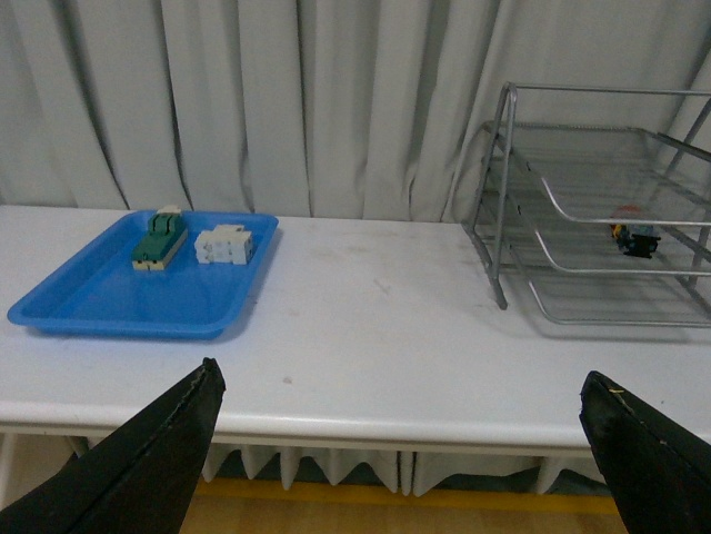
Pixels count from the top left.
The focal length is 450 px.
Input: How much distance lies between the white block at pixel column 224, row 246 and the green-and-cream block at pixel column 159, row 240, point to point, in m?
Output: 0.10 metres
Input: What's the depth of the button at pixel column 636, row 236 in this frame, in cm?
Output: 67 centimetres
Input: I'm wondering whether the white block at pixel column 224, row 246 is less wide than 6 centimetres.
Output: no
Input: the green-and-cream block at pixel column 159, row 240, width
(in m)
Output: 0.05 metres
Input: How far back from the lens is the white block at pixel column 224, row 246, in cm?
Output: 64 centimetres
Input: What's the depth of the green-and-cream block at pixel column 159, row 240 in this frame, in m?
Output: 0.65 metres
